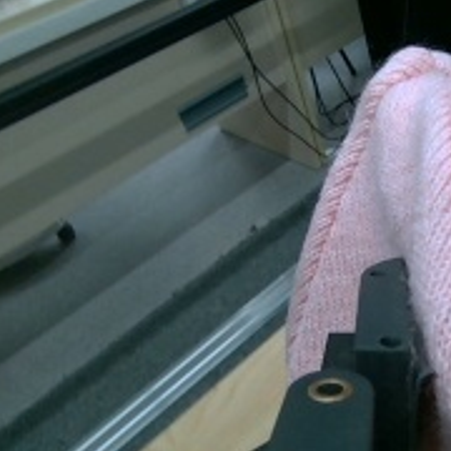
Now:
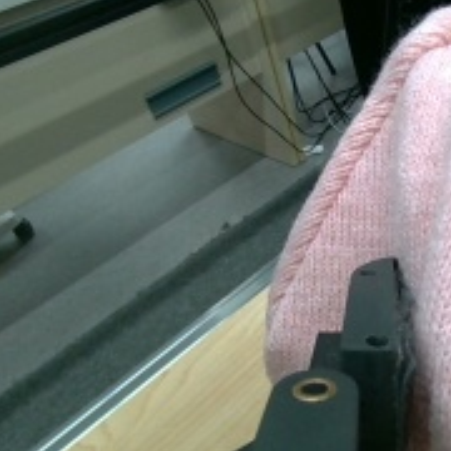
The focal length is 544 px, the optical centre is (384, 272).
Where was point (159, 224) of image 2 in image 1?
[190, 226]
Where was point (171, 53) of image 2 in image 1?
[201, 69]
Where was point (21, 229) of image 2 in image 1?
[63, 232]
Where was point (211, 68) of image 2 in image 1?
[239, 81]
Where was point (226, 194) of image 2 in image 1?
[253, 197]
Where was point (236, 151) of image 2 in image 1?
[261, 154]
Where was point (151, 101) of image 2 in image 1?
[183, 115]
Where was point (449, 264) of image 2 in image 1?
moved
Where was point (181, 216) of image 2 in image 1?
[211, 219]
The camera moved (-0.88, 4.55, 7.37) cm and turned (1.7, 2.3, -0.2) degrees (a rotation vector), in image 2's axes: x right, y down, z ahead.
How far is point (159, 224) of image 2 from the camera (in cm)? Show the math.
Same point in image 1: (190, 226)
Lens distortion: small
With the camera's turn undone = (190, 226) rotated by (-1.7, -2.3, 0.2) degrees = (166, 241)
Shift in y = 241 − 224 = 17 px
Pixels from centre = 241 − 272 = -31 px
Depth = (focal length × move down − pixels from centre × move ahead) / shift = (544 × 4.55 − (-31) × 7.37) / 17 = (2475.2 − (-228.47)) / 17 = 2703.67 / 17 = 159.0 cm
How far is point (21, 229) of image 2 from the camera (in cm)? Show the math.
Same point in image 1: (63, 232)
Lens distortion: small
With the camera's turn undone = (63, 232) rotated by (-1.7, -2.3, 0.2) degrees = (34, 246)
Shift in y = 246 − 229 = 17 px
Pixels from centre = 246 − 272 = -26 px
Depth = (focal length × move down − pixels from centre × move ahead) / shift = (544 × 4.55 − (-26) × 7.37) / 17 = (2475.2 − (-191.62)) / 17 = 2666.82 / 17 = 156.9 cm
